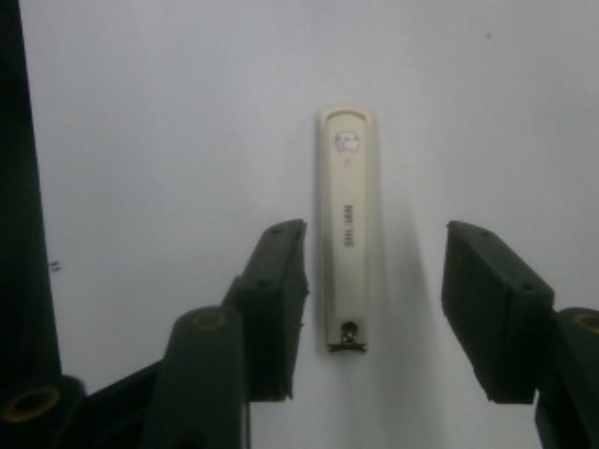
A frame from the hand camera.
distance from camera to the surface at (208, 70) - 5.0 inches
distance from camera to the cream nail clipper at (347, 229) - 4.3 inches
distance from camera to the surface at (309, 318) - 4.7 inches
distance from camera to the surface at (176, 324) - 2.6 inches
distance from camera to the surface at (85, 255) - 4.9 inches
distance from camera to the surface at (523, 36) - 5.0 inches
